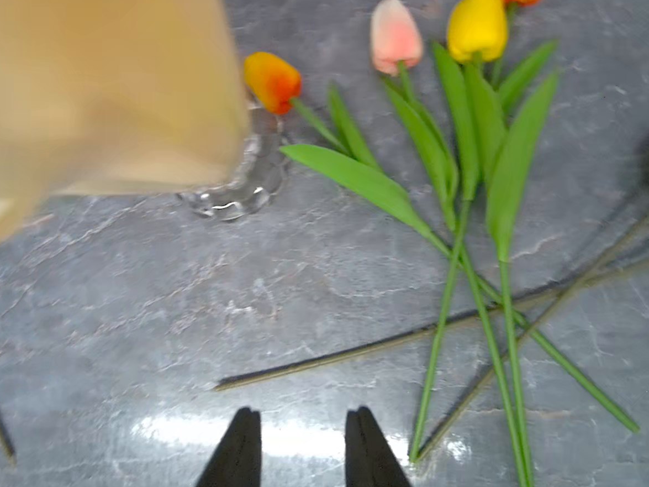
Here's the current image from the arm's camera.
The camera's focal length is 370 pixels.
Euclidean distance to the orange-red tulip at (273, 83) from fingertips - 20.9 cm
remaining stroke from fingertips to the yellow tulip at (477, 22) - 20.2 cm
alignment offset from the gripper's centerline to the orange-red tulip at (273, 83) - 2.0 cm left; 5.2 cm up
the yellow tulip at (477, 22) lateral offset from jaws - 11.1 cm right
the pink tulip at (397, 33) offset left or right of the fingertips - 6.3 cm right
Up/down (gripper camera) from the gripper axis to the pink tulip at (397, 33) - up
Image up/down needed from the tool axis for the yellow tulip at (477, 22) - up
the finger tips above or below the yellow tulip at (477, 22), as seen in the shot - below
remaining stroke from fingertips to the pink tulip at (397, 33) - 21.0 cm
